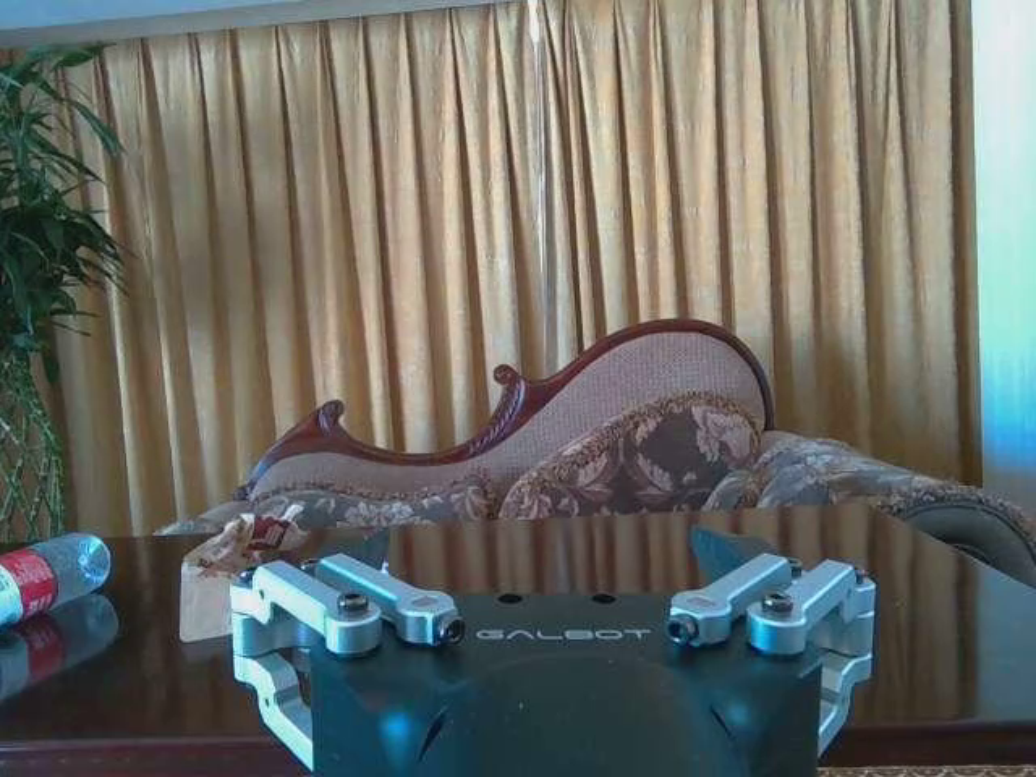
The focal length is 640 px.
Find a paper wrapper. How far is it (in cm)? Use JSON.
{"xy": [250, 541], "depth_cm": 60.6}
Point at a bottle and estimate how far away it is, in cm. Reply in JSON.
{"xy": [59, 570], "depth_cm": 59.6}
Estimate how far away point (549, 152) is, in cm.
245.8
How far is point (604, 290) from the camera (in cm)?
252.2
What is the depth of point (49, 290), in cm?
196.3
